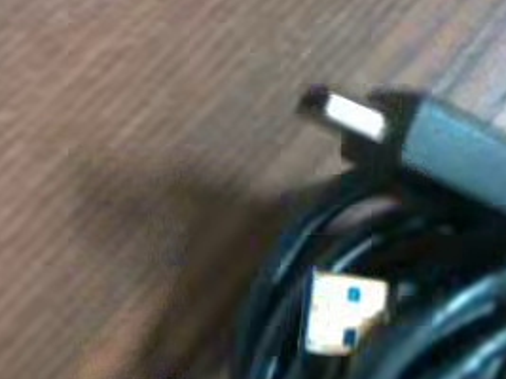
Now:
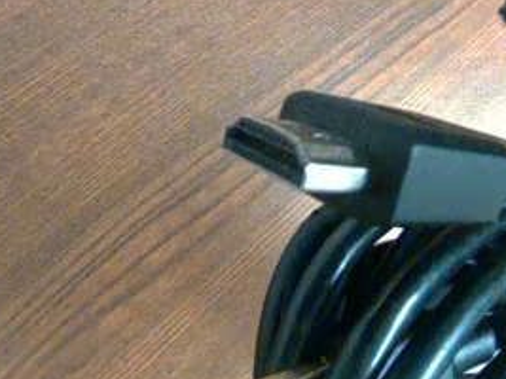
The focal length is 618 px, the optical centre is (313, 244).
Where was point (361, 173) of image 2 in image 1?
moved
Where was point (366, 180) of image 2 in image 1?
moved
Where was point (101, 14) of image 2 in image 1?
out of view
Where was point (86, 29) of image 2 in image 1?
out of view
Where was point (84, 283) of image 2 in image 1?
out of view
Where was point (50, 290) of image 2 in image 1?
out of view
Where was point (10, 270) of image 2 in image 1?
out of view
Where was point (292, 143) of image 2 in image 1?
moved
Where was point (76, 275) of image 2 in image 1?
out of view
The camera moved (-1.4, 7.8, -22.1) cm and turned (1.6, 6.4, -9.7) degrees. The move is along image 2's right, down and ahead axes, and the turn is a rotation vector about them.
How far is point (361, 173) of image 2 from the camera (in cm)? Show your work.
In image 1: it moved, so can't triangulate
Depth ≈ 9.4 cm
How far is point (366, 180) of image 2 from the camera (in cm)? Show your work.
In image 1: it moved, so can't triangulate
Depth ≈ 9.5 cm
